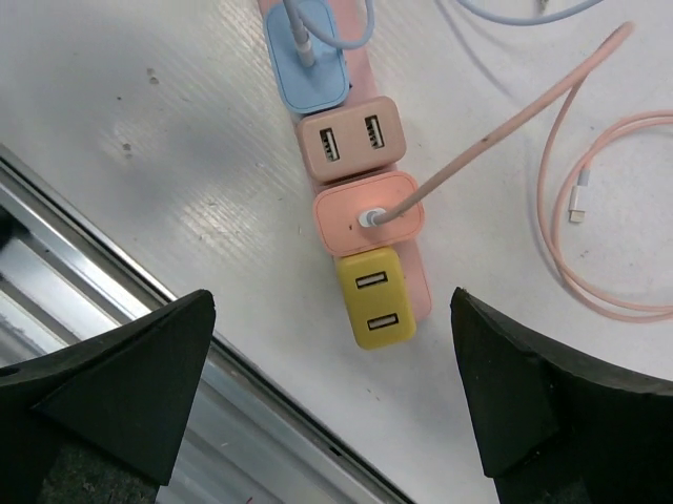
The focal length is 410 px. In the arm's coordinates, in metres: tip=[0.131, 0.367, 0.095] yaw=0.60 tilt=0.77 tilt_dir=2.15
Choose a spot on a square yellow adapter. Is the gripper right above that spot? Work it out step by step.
Square yellow adapter: at (370, 275)
Where the gripper would land: (331, 290)
Gap right in the picture: about 0.016 m
Gap up in the picture: about 0.006 m
Picture right, in the arm's axes = (cos(yaw), sin(yaw)) = (cos(0.60), sin(0.60)) = (0.825, 0.565)
Picture up, in the arm's axes = (-sin(yaw), cos(yaw)) = (-0.565, 0.825)
Move = gap right * picture right + gap up * picture up = 0.016 * (0.825, 0.565) + 0.006 * (-0.565, 0.825) = (0.010, 0.014) m
New position = tip + move = (0.131, 0.367) + (0.010, 0.014) = (0.141, 0.381) m
Length of the move = sqrt(0.010^2 + 0.014^2) = 0.017 m
Lined up (within 0.02 m)? 0.017 < 0.02, so yes
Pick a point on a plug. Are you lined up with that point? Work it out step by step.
Plug: at (349, 141)
Where the gripper would land: (331, 290)
Gap right in the picture: about 0.008 m
Gap up in the picture: about 0.059 m
Picture right, in the arm's axes = (cos(yaw), sin(yaw)) = (cos(0.60), sin(0.60)) = (0.825, 0.565)
Picture up, in the arm's axes = (-sin(yaw), cos(yaw)) = (-0.565, 0.825)
Move = gap right * picture right + gap up * picture up = 0.008 * (0.825, 0.565) + 0.059 * (-0.565, 0.825) = (-0.027, 0.053) m
New position = tip + move = (0.131, 0.367) + (-0.027, 0.053) = (0.104, 0.420) m
Length of the move = sqrt((-0.027)^2 + 0.053^2) = 0.059 m
Lined up (within 0.02 m)? 0.059 >= 0.02, so no
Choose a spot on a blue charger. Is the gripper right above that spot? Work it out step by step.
Blue charger: at (311, 89)
Where the gripper would land: (331, 290)
Gap right in the picture: about -0.007 m
Gap up in the picture: about 0.079 m
Picture right, in the arm's axes = (cos(yaw), sin(yaw)) = (cos(0.60), sin(0.60)) = (0.825, 0.565)
Picture up, in the arm's axes = (-sin(yaw), cos(yaw)) = (-0.565, 0.825)
Move = gap right * picture right + gap up * picture up = -0.007 * (0.825, 0.565) + 0.079 * (-0.565, 0.825) = (-0.050, 0.061) m
New position = tip + move = (0.131, 0.367) + (-0.050, 0.061) = (0.081, 0.428) m
Length of the move = sqrt((-0.050)^2 + 0.061^2) = 0.079 m
Lined up (within 0.02 m)? 0.079 >= 0.02, so no
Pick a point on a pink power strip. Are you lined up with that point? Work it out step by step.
Pink power strip: at (363, 88)
Where the gripper would land: (331, 290)
Gap right in the picture: about 0.015 m
Gap up in the picture: about 0.091 m
Picture right, in the arm's axes = (cos(yaw), sin(yaw)) = (cos(0.60), sin(0.60)) = (0.825, 0.565)
Picture up, in the arm's axes = (-sin(yaw), cos(yaw)) = (-0.565, 0.825)
Move = gap right * picture right + gap up * picture up = 0.015 * (0.825, 0.565) + 0.091 * (-0.565, 0.825) = (-0.039, 0.084) m
New position = tip + move = (0.131, 0.367) + (-0.039, 0.084) = (0.092, 0.451) m
Length of the move = sqrt((-0.039)^2 + 0.084^2) = 0.093 m
Lined up (within 0.02 m)? 0.093 >= 0.02, so no
